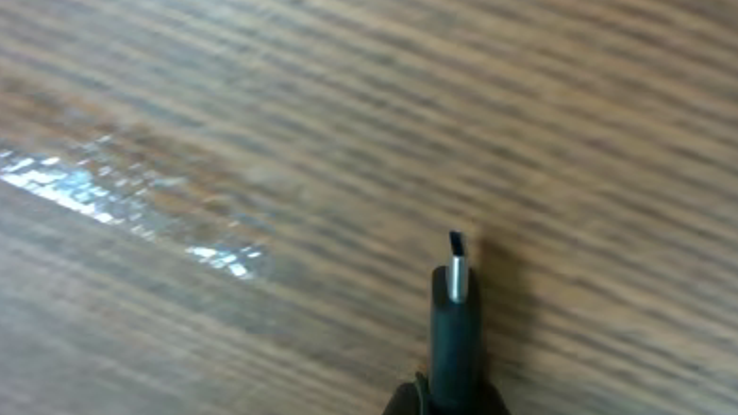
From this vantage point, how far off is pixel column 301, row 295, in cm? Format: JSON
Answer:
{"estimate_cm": 10.0}
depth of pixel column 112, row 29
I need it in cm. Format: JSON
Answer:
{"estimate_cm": 9.6}
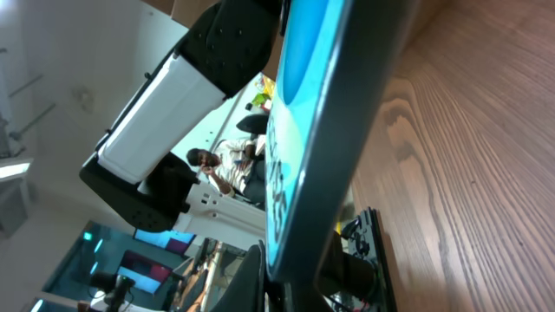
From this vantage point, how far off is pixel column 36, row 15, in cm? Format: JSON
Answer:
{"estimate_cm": 262.1}
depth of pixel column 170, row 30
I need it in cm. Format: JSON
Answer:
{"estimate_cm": 269.0}
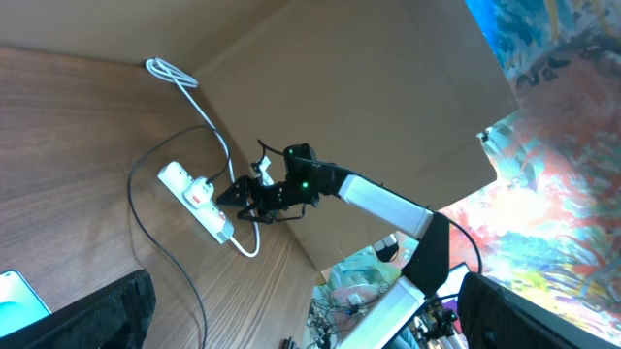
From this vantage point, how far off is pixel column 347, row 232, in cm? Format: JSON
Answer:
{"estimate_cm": 103.6}
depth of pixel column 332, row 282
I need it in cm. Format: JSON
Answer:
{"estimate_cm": 273.6}
